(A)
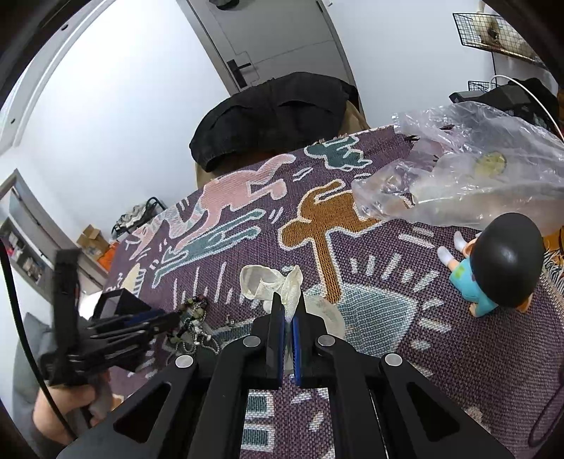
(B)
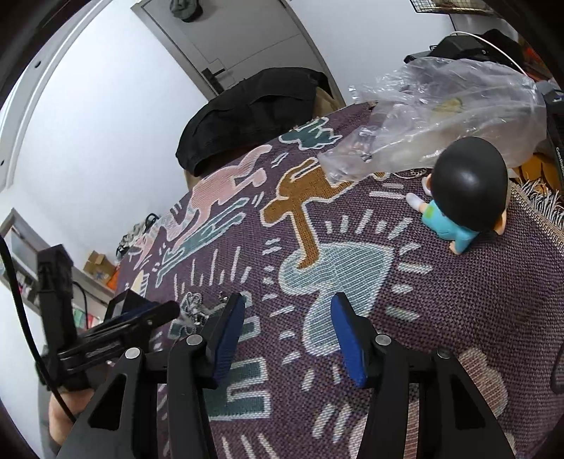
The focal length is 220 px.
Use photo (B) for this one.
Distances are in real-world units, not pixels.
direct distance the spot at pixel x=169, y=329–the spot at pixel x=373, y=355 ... 28.7 cm
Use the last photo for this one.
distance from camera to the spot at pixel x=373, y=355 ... 7.2 cm
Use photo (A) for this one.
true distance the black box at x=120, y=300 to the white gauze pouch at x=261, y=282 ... 25.5 cm
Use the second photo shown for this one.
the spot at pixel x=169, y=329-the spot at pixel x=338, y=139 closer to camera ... The spot at pixel x=169, y=329
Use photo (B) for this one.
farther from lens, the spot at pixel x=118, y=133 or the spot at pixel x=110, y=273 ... The spot at pixel x=110, y=273
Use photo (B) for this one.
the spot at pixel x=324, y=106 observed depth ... 48.3 cm
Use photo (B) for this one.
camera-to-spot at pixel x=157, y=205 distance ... 172.6 cm
